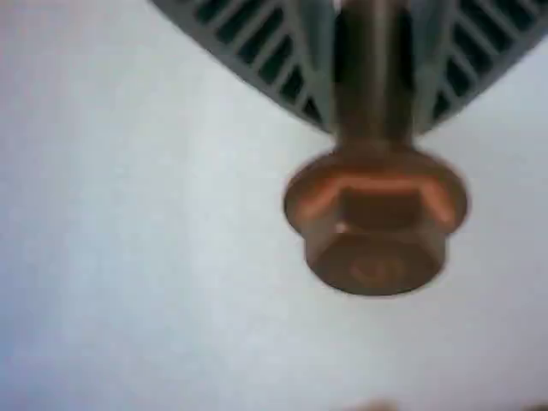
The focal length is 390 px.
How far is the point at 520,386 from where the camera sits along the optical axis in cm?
17.4

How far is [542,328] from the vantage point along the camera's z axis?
16.2 centimetres

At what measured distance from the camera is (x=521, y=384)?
0.17 meters

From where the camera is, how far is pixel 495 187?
0.454 ft

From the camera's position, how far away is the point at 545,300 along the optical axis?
156mm

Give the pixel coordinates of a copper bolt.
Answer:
(374,217)

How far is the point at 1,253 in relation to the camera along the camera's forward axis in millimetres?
153

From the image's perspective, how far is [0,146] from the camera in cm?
13.5
